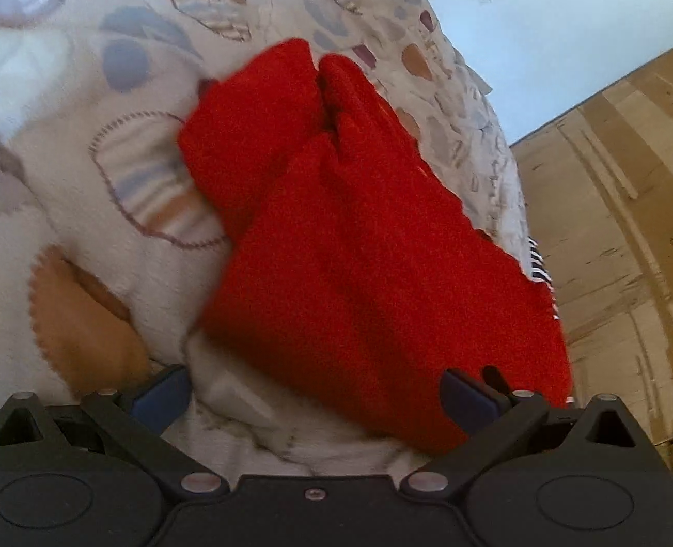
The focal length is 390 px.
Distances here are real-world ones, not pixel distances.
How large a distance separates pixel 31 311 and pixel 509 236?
2.045ft

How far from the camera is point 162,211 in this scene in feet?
0.506

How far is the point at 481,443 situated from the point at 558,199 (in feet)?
4.573

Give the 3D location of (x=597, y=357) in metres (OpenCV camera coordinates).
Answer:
(0.687, 0.214, 0.827)

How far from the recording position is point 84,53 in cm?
13.8

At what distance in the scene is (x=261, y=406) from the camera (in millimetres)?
156

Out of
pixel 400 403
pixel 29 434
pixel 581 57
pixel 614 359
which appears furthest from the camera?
pixel 581 57

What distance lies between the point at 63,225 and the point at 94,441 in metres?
0.085

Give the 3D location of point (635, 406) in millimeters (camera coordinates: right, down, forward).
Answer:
(721, 310, 678)

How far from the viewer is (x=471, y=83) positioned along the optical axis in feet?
2.374

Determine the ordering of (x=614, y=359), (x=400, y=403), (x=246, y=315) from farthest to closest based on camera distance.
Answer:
(x=614, y=359) > (x=400, y=403) > (x=246, y=315)

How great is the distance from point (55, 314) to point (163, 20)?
0.687 ft

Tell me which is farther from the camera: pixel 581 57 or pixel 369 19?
pixel 581 57

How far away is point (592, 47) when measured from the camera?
1128 mm

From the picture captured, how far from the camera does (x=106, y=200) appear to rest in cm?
13.6

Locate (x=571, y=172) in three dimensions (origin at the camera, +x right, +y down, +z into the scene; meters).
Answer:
(0.873, -0.372, 1.206)

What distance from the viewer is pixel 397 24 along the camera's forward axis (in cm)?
50.0

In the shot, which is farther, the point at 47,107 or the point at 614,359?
the point at 614,359

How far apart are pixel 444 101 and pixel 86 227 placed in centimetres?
57.2

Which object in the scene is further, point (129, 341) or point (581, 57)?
point (581, 57)

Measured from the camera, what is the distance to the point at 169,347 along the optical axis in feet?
0.464

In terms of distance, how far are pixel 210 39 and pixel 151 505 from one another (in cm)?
27.7

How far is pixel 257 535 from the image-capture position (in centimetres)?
4.7
